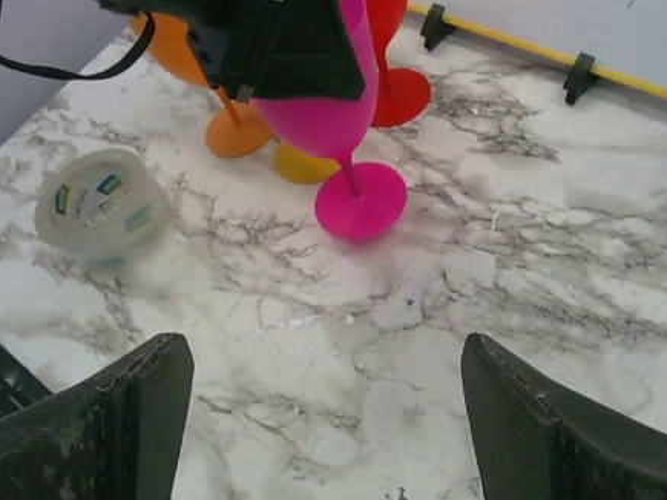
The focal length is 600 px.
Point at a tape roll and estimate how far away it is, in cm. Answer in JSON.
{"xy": [118, 221], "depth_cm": 50.8}
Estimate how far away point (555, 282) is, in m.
0.429
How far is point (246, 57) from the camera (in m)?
0.260
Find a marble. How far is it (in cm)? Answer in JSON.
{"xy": [561, 229], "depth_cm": 45.0}
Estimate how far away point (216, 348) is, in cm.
46.8
